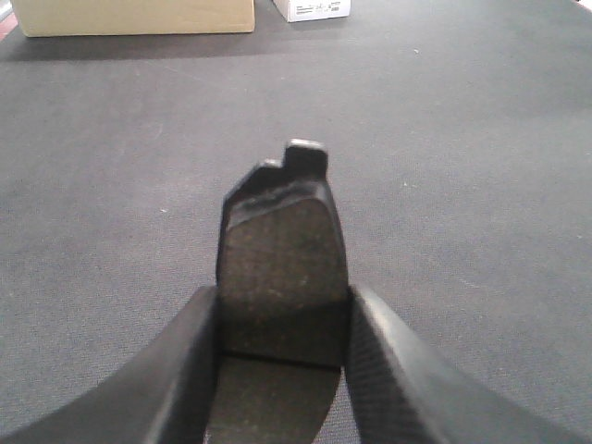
Depth estimate for the surface at x=432, y=120, please. [cm] Roughly is fine. Reply in plain English.

The scene depth at the surface at x=432, y=120 is 65 cm.

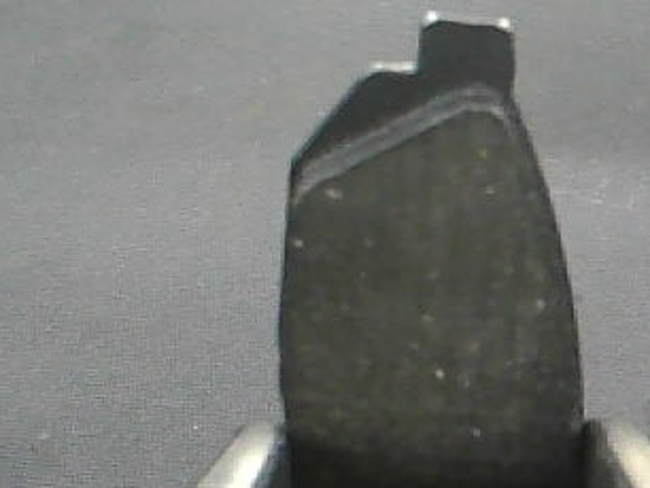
Depth estimate for the surface at x=504, y=276, please. [cm] Roughly is fine. Reply in plain English.

The scene depth at the surface at x=504, y=276 is 13 cm.

